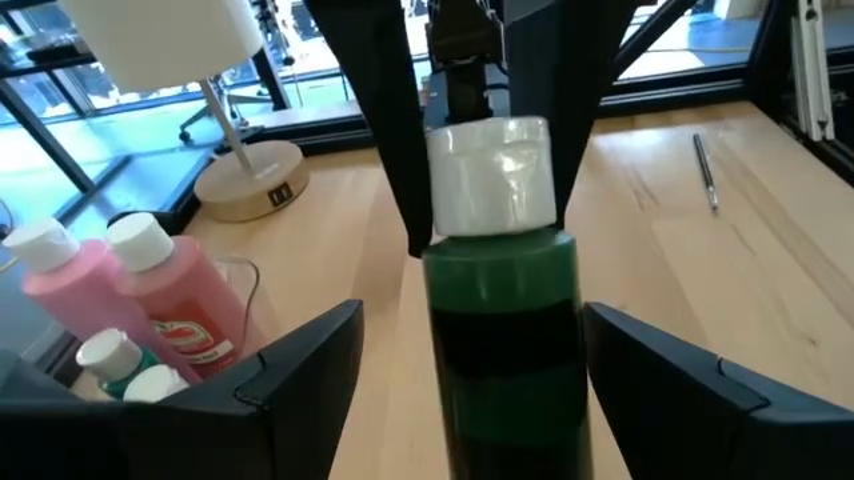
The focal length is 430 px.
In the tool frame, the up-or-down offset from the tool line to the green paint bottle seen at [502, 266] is two centimetres up.
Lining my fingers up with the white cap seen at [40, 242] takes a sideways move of twenty-four centimetres left.
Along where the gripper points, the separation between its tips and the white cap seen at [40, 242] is fourteen centimetres.
